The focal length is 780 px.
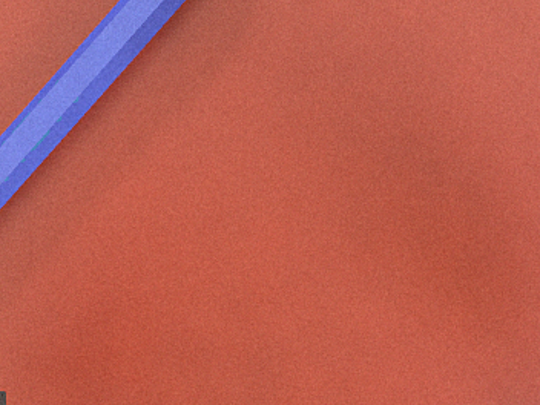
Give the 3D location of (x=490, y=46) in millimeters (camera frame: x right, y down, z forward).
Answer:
(37, -26, 131)

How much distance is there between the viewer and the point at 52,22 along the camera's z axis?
13.1cm

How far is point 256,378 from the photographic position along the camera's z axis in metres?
0.137

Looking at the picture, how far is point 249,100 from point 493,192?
44 mm

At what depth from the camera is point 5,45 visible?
131 millimetres

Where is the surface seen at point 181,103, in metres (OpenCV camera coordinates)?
(-0.015, -0.017, 0.132)

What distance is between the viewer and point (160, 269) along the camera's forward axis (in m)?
0.135

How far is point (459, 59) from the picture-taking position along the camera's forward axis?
131mm

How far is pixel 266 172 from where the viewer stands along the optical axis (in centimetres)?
13.3

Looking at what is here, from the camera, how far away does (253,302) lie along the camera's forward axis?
13.5cm

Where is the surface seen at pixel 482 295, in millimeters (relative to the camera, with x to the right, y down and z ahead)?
(36, 16, 135)

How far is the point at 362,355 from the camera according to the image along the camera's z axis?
0.447ft

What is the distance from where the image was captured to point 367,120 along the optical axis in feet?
0.433
